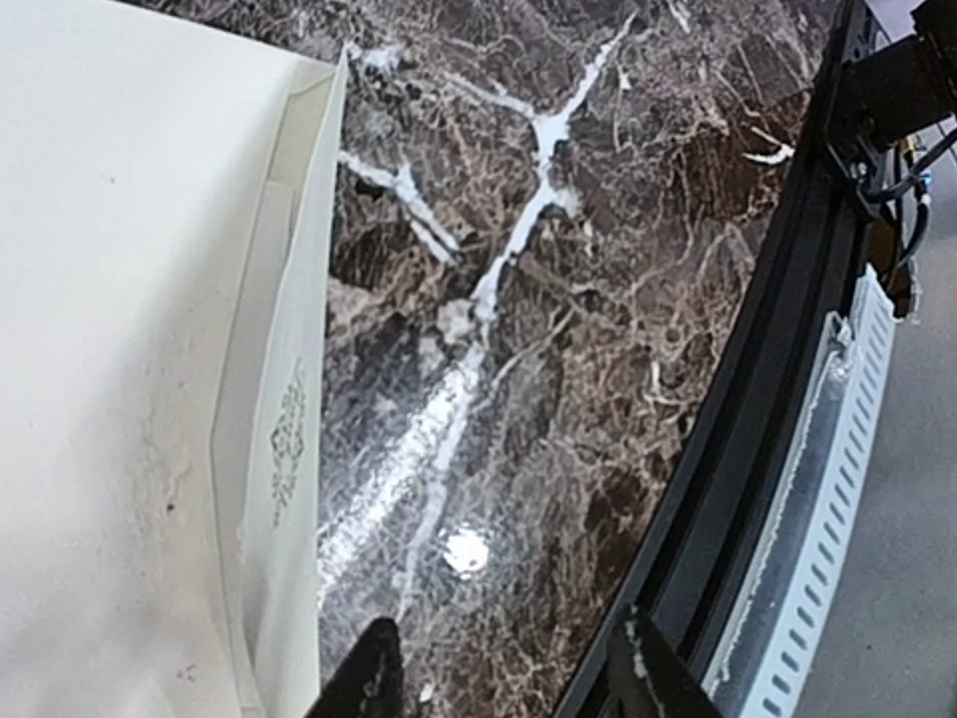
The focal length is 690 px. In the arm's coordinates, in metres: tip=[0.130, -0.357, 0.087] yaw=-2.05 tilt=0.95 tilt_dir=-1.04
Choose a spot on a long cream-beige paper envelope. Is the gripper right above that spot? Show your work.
Long cream-beige paper envelope: at (74, 399)
Going straight down, the gripper lands at: (323, 593)
Error right in the image: about -0.061 m
Error up in the image: about 0.040 m
Image right, in the arm's axes = (cos(yaw), sin(yaw)) = (cos(-2.05), sin(-2.05)) = (-0.461, -0.887)
Image up, in the arm's axes = (-sin(yaw), cos(yaw)) = (0.887, -0.461)
Move = error right * image right + error up * image up = -0.061 * (-0.461, -0.887) + 0.040 * (0.887, -0.461) = (0.064, 0.036) m
New position = tip + move = (0.130, -0.357) + (0.064, 0.036) = (0.194, -0.321) m
Distance to move = sqrt(0.064^2 + 0.036^2) = 0.073 m
Lined up (within 0.02 m)? 0.073 >= 0.02, so no
